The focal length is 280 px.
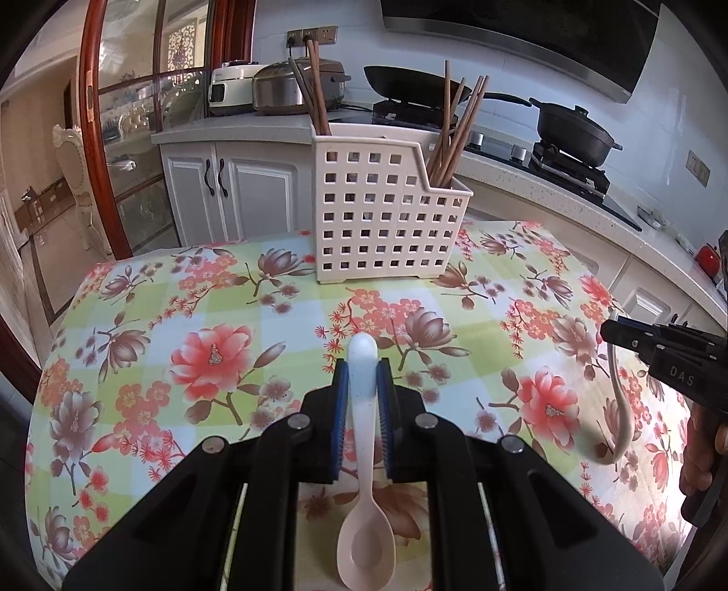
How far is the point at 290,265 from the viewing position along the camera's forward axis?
0.986 ft

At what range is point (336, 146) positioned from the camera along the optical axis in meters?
0.19

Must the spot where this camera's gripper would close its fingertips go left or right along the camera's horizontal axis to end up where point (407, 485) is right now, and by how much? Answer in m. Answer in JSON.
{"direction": "right", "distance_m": 0.029}

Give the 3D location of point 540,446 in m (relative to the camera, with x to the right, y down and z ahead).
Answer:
(0.140, 0.116, 0.166)

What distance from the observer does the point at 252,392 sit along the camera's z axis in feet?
0.62

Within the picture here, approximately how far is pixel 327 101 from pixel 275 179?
39.0cm

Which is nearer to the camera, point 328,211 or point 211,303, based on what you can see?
point 328,211

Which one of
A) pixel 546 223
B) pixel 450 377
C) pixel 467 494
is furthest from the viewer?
pixel 546 223

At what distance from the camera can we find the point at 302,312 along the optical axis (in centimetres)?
25.1

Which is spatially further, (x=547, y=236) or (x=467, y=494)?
(x=547, y=236)

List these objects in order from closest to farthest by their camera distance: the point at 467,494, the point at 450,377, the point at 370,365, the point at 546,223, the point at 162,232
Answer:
1. the point at 467,494
2. the point at 370,365
3. the point at 450,377
4. the point at 546,223
5. the point at 162,232

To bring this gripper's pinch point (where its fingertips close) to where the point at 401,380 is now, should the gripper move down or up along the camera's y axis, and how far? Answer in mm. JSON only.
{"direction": "down", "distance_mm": 28}

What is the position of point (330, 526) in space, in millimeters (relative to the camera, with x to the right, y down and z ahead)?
(-19, 135, 125)

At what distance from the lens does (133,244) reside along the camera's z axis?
39.14 inches

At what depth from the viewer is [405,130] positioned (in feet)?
0.83

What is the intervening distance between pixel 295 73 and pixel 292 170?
44.6cm

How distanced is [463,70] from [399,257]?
3.120 ft

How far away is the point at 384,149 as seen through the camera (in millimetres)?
194

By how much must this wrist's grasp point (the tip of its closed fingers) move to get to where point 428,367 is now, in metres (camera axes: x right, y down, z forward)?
(0.053, 0.021, 0.089)

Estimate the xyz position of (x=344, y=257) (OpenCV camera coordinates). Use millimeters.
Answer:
(-17, -40, 262)

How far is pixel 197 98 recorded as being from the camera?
37.27 inches

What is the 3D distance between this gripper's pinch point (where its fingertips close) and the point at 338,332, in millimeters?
110

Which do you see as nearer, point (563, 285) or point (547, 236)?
point (563, 285)

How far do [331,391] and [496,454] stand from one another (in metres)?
0.06

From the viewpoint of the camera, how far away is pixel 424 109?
0.60m

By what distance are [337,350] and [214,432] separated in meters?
0.12

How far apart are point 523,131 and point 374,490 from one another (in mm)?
1118
